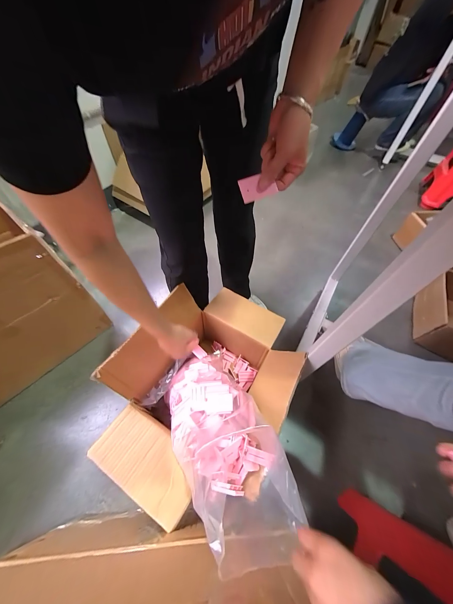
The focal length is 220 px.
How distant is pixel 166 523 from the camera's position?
419 millimetres

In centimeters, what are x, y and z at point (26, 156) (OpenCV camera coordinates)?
(-19.8, -14.4, 21.3)

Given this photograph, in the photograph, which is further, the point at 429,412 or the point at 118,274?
the point at 429,412

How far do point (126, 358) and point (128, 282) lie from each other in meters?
0.289

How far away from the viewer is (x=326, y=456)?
68.4 cm

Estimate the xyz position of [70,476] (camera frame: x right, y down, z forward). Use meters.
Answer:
(-0.452, 0.505, 0.622)

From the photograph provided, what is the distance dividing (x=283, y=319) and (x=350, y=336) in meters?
0.314

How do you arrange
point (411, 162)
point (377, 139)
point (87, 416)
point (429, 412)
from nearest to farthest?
point (429, 412)
point (411, 162)
point (87, 416)
point (377, 139)

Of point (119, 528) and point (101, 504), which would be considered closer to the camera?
point (119, 528)

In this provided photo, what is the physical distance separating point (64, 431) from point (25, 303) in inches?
16.47

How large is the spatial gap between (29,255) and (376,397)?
902 millimetres

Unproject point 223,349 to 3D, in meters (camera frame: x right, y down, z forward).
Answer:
(-0.013, 0.181, 0.824)

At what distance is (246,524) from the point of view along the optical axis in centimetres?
36.0

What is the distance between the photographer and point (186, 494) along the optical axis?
456mm

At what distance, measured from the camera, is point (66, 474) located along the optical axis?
626 millimetres

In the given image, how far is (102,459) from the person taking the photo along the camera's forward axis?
46.9cm

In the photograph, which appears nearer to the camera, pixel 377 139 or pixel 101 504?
pixel 101 504

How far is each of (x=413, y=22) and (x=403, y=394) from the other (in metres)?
2.381

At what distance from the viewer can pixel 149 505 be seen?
0.431m

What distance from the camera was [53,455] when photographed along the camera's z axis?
64.8cm

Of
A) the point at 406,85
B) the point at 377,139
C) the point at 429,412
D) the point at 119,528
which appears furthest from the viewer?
the point at 377,139

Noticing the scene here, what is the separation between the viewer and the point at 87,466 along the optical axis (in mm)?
646

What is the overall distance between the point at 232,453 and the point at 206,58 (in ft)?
1.901
